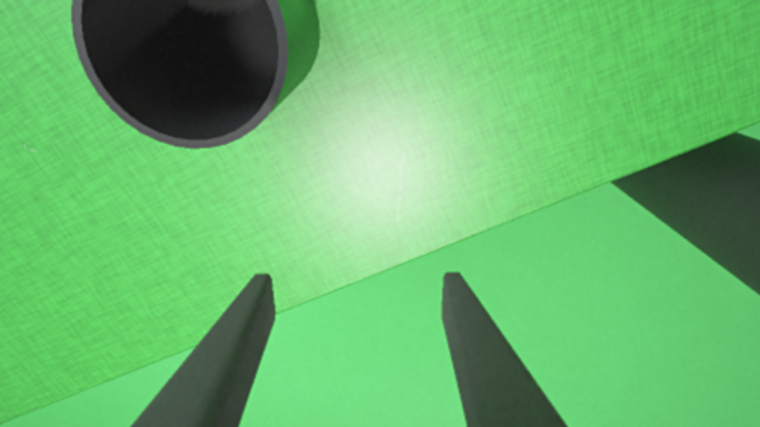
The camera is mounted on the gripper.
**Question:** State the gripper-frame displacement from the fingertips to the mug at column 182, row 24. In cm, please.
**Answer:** left: 8.6 cm; up: 5.0 cm; forward: 16.2 cm

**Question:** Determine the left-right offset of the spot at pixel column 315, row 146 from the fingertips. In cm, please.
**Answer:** left: 2.8 cm

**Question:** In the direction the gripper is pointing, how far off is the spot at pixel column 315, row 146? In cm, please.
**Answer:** 17.0 cm

